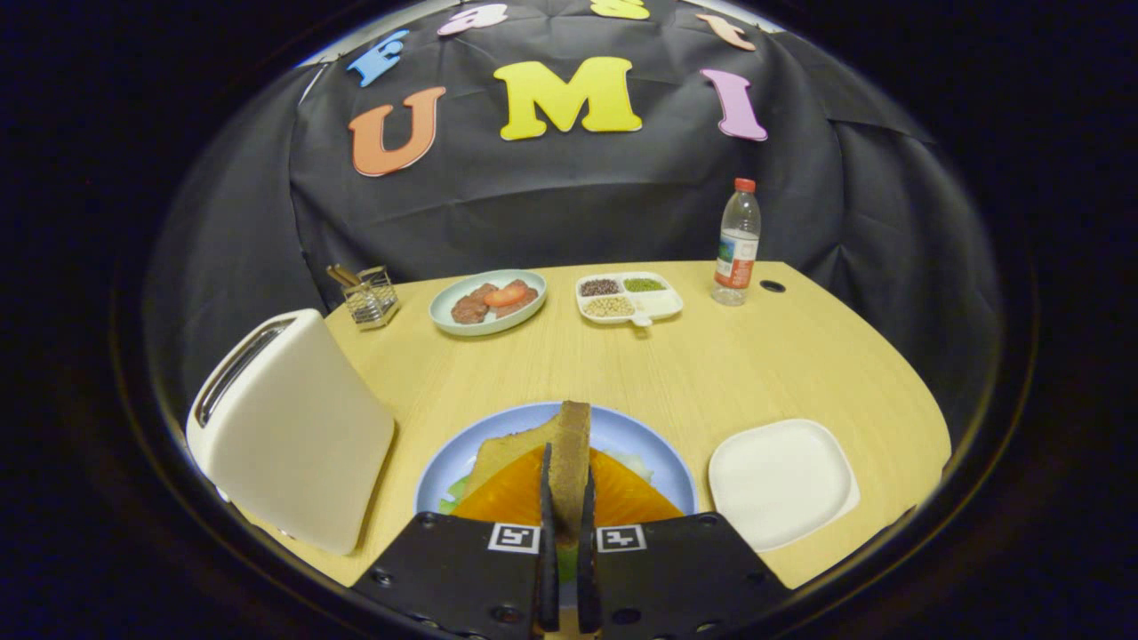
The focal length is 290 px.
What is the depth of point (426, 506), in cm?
14.6
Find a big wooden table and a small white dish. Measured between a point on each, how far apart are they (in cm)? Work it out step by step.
Big wooden table: pixel (711, 365), depth ≈ 31.1 cm
Small white dish: pixel (662, 307), depth ≈ 41.9 cm
Offset in the image plane ≈ 9.2 cm
Depth offset = 41.9 - 31.1 = 10.8 cm
Straight-line distance = √(offset in the image plane² + depth offset²) = √(9.2² + 10.8²) = 14.2 cm
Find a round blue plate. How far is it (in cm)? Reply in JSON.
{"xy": [641, 440], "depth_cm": 20.7}
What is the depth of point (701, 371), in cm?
30.6
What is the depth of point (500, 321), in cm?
39.1
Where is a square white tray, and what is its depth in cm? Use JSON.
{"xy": [782, 481], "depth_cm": 15.6}
